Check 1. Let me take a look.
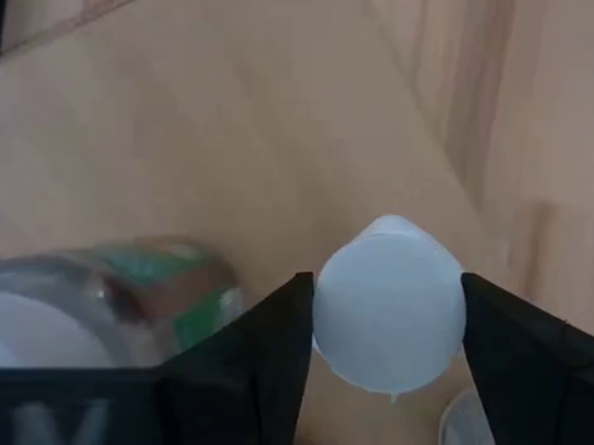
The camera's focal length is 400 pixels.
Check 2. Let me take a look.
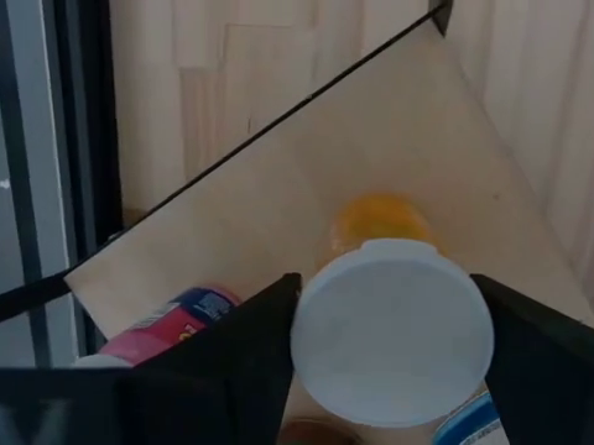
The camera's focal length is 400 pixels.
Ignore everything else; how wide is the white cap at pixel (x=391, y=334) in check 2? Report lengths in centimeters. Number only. 4.4
